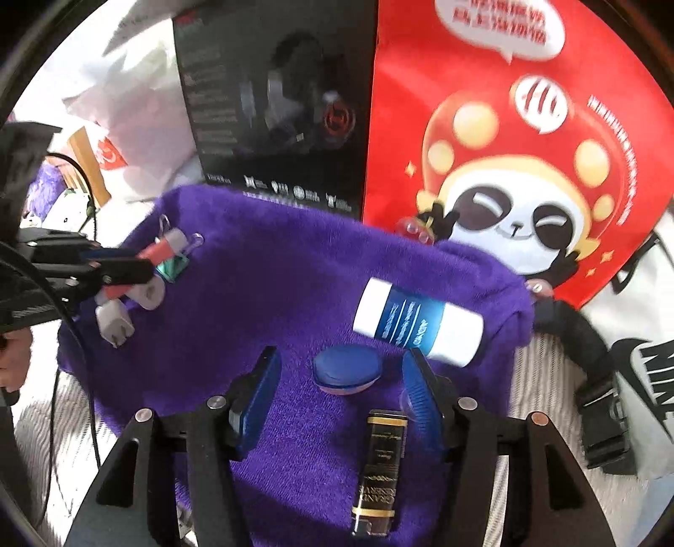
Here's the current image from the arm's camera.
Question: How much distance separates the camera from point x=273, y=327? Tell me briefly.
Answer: Somewhere near 17.1 cm.

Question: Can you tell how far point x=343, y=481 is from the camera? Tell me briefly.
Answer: Looks like 11.5 cm.

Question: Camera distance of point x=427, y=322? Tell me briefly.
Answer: Around 13.8 cm.

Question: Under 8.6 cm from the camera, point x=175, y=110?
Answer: No.

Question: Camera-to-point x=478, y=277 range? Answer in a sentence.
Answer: The depth is 15.7 cm.

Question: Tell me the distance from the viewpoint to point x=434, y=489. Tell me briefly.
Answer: 10.9 cm, roughly.

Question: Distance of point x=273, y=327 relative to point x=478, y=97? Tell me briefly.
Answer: Around 19.5 cm, point to point.

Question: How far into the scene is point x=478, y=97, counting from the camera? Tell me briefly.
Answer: About 10.1 cm from the camera.

